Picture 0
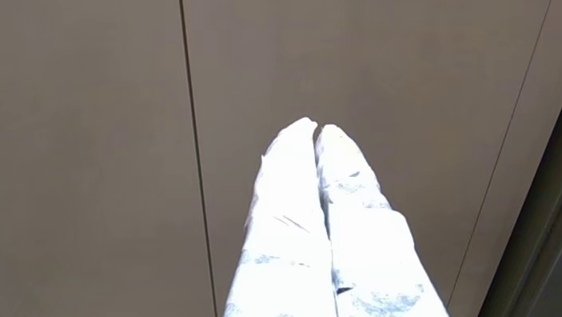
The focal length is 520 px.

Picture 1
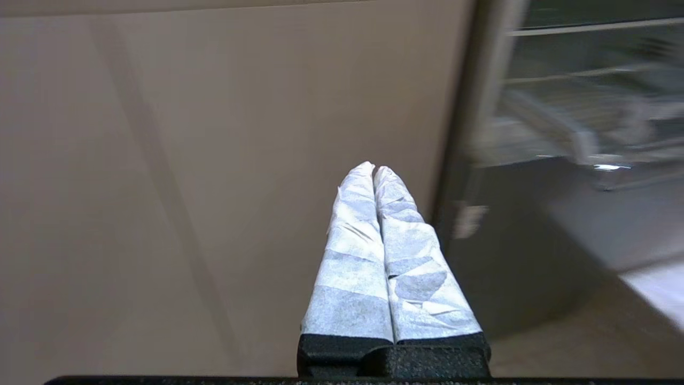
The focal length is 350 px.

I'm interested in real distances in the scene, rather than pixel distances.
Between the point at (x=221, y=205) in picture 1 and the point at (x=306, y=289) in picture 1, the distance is 28.8 centimeters.
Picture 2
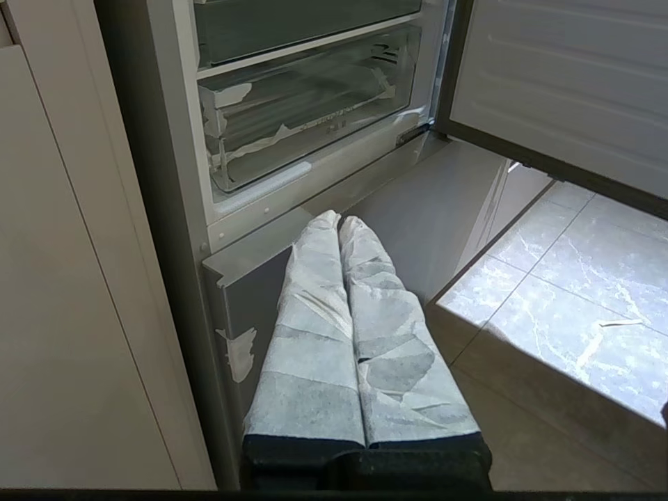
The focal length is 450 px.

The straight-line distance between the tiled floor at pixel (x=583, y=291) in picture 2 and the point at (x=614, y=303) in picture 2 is 10.7 centimeters.
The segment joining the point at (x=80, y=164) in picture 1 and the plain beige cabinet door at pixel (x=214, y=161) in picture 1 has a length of 20.1 centimeters.
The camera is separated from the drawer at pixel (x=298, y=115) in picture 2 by 62.6 centimeters.
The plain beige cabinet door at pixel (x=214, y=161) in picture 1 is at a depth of 56.2 centimeters.
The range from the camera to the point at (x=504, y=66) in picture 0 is 69.1 centimeters.
